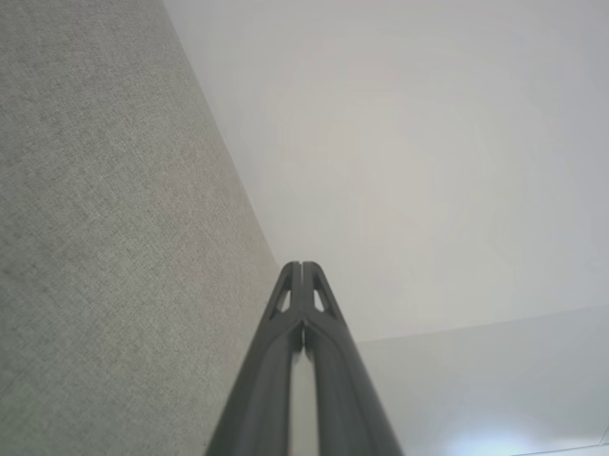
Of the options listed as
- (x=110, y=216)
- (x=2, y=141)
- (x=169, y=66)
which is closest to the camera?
(x=2, y=141)

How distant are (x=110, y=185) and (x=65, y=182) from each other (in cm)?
3.0

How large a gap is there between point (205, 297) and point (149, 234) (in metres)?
0.075

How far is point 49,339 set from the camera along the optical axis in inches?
5.59

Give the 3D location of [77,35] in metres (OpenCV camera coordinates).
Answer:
(-0.145, -0.123, 0.190)

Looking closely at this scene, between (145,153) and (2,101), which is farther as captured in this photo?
(145,153)

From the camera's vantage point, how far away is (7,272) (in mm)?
130

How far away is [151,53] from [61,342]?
24.4 centimetres

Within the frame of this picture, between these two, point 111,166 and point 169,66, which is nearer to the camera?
point 111,166

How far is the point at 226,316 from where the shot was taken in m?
0.285

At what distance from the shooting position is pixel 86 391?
0.154m

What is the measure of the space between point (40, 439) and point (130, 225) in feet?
0.385

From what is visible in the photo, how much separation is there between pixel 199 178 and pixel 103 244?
133 millimetres

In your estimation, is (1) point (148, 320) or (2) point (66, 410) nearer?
(2) point (66, 410)

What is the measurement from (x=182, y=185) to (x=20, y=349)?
16.3cm

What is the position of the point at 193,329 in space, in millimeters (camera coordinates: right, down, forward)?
(-85, 78, 240)

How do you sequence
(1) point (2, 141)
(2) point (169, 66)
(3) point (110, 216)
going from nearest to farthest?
(1) point (2, 141) < (3) point (110, 216) < (2) point (169, 66)

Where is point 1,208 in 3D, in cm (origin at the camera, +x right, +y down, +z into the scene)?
(-13.2, -0.8, 13.1)

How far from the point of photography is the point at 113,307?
0.177m

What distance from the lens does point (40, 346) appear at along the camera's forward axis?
138 millimetres

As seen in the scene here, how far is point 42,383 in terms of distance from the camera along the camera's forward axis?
13.6 cm

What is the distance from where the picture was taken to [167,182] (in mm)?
248

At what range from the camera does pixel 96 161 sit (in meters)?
0.185
